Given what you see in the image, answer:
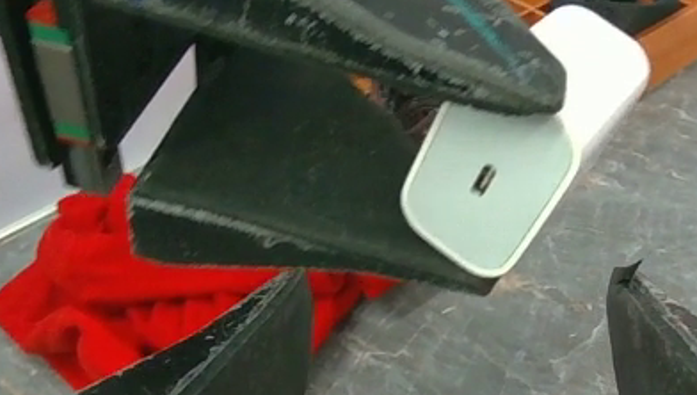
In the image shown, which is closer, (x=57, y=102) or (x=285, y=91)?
(x=57, y=102)

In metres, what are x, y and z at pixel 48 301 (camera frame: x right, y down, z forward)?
(-0.164, 0.058, 0.460)

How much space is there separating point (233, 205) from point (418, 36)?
0.058 m

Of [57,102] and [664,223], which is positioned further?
[664,223]

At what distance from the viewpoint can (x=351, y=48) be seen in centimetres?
12.5

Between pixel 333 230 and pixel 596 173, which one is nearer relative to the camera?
pixel 333 230

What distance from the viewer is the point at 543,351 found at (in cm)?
39.4

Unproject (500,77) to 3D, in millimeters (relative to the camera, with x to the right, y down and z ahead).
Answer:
(25, -19, 122)

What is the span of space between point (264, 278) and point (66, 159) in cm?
23.9

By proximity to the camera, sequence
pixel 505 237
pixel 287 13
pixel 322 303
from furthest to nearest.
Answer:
1. pixel 322 303
2. pixel 505 237
3. pixel 287 13

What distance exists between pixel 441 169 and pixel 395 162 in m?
0.027

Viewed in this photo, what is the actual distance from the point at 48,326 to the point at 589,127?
338mm

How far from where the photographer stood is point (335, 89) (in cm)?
18.4

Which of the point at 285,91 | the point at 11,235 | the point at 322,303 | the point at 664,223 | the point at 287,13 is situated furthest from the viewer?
the point at 11,235

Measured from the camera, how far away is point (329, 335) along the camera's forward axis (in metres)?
0.433

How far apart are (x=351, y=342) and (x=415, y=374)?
0.142ft

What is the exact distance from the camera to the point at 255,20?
12.6 cm

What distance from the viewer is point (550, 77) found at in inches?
4.86

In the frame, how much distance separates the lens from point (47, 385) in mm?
447

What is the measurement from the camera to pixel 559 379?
0.379 meters

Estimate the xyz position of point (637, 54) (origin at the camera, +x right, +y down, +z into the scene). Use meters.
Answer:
(0.060, -0.030, 0.152)

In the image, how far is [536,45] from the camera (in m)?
0.128

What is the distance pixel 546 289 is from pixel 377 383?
109 millimetres
